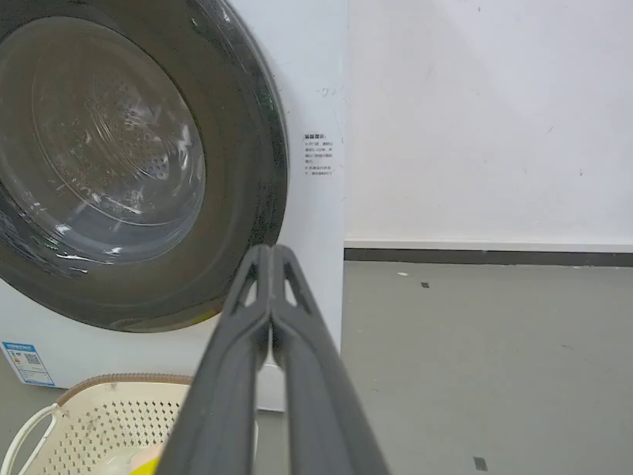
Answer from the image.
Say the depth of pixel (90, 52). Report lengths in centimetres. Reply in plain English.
Maybe 39.0 centimeters.
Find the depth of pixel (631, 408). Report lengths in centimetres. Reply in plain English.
The camera is 68.1 centimeters from pixel (631, 408).
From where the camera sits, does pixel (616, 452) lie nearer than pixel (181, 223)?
no
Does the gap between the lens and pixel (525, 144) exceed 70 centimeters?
yes
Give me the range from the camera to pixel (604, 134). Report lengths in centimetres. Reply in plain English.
88.9 centimeters from the camera.
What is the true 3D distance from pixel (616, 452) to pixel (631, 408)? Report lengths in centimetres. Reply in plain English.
Roughly 10.9 centimeters.
